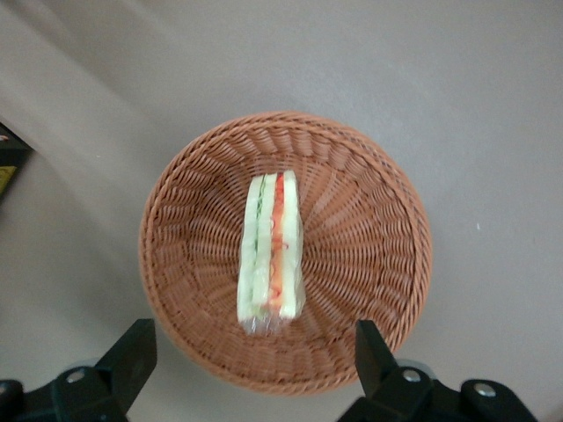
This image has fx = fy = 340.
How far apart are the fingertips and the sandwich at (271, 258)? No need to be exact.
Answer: Around 126 mm.
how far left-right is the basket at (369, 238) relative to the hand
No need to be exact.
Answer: 106 mm to the right.
